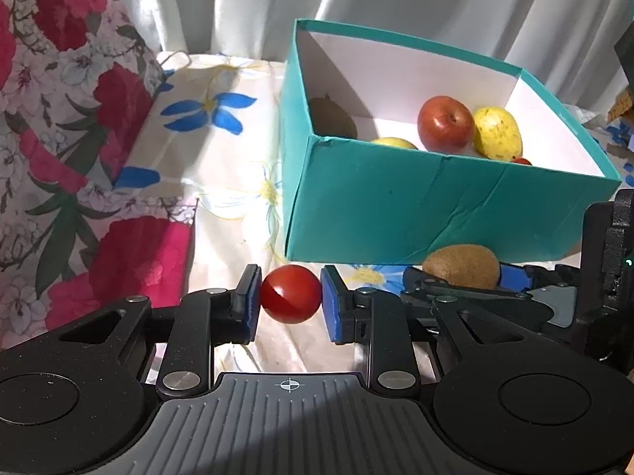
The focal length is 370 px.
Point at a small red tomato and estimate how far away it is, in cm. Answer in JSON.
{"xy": [290, 294], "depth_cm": 12.6}
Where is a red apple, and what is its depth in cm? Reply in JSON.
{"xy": [445, 123], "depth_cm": 34.7}
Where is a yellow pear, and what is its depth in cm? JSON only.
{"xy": [498, 133], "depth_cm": 35.9}
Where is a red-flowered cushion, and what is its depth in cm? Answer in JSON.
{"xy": [19, 133], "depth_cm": 20.8}
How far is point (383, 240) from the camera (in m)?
0.24
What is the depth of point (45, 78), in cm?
23.5
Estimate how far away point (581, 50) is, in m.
0.47
